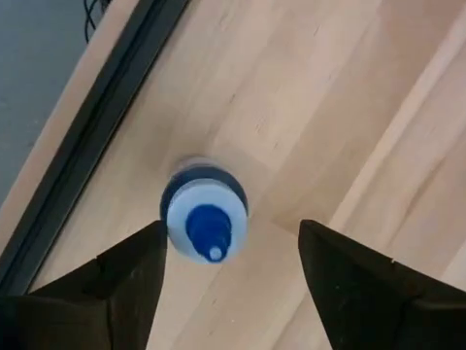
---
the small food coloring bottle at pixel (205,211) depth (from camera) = 9 cm
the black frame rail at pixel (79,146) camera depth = 16 cm
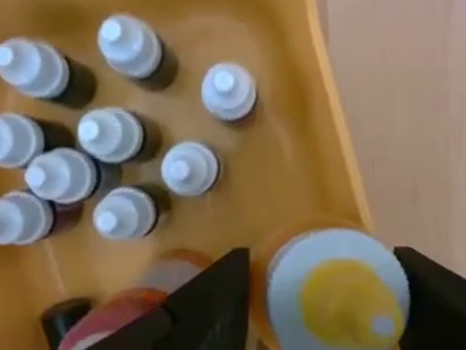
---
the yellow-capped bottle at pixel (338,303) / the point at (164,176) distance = 9 cm
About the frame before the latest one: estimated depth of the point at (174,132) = 18 cm
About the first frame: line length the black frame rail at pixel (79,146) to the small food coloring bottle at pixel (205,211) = 10 cm
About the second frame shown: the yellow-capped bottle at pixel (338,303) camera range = 8 cm
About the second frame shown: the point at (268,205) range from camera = 19 cm
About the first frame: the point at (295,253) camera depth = 21 cm
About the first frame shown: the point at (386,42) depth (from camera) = 20 cm
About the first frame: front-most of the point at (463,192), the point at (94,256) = The point at (94,256)
